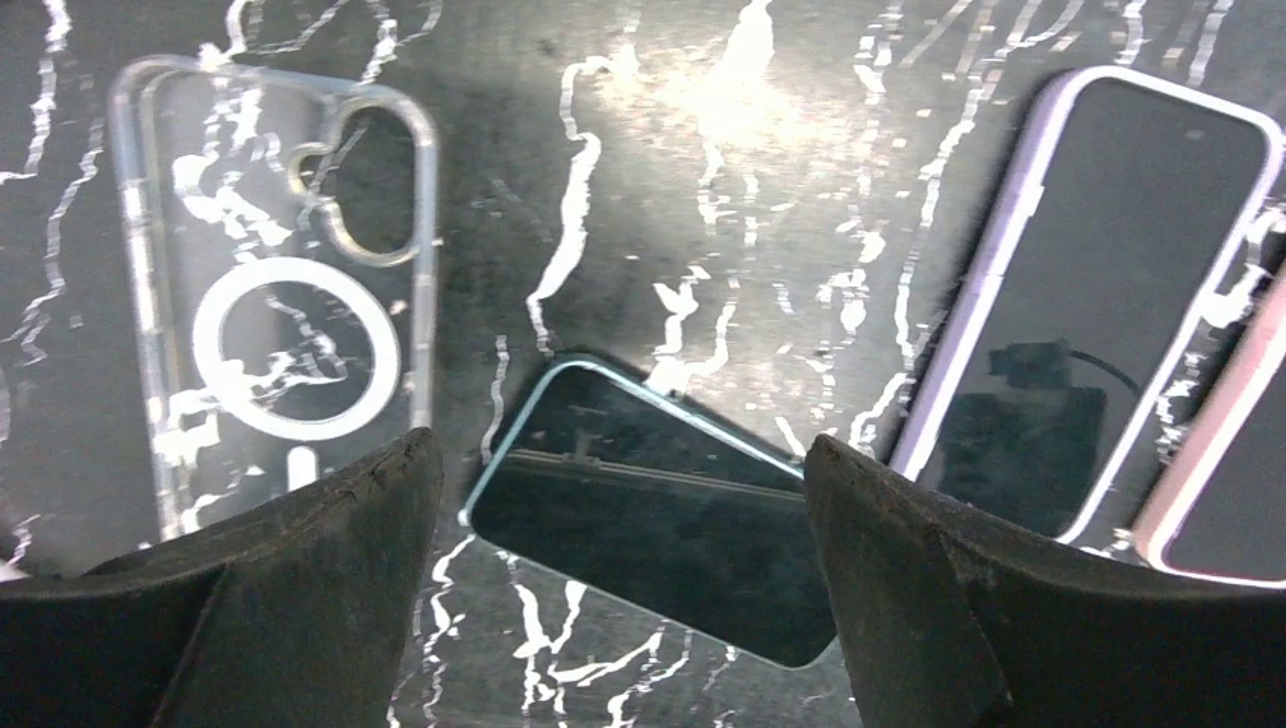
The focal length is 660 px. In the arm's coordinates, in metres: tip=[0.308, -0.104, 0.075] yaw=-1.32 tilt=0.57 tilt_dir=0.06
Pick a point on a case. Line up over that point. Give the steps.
Case: pixel (282, 314)
Where the gripper would land: (602, 379)
Gap right in the image: about -0.091 m
Gap up in the image: about 0.020 m
Image right, in the arm's axes = (cos(yaw), sin(yaw)) = (cos(-1.32), sin(-1.32)) = (0.248, -0.969)
Image up, in the arm's axes = (-sin(yaw), cos(yaw)) = (0.969, 0.248)
Move = gap right * image right + gap up * image up = -0.091 * (0.248, -0.969) + 0.020 * (0.969, 0.248) = (-0.003, 0.093) m
Goal = tip + move = (0.308, -0.104) + (-0.003, 0.093) = (0.305, -0.011) m
Length of the move = sqrt((-0.003)^2 + 0.093^2) = 0.093 m
Lined up to begin with (within 0.02 m)? 0.093 >= 0.02, so no
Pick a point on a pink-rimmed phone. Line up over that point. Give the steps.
Pink-rimmed phone: pixel (1212, 516)
Where the gripper would land: (602, 379)
Gap right in the image: about 0.222 m
Gap up in the image: about -0.060 m
Image right, in the arm's axes = (cos(yaw), sin(yaw)) = (cos(-1.32), sin(-1.32)) = (0.248, -0.969)
Image up, in the arm's axes = (-sin(yaw), cos(yaw)) = (0.969, 0.248)
Move = gap right * image right + gap up * image up = 0.222 * (0.248, -0.969) + (-0.060) * (0.969, 0.248) = (-0.003, -0.230) m
Goal = tip + move = (0.308, -0.104) + (-0.003, -0.230) = (0.305, -0.334) m
Length of the move = sqrt((-0.003)^2 + (-0.230)^2) = 0.230 m
Lined up to begin with (within 0.02 m)? 0.230 >= 0.02, so no
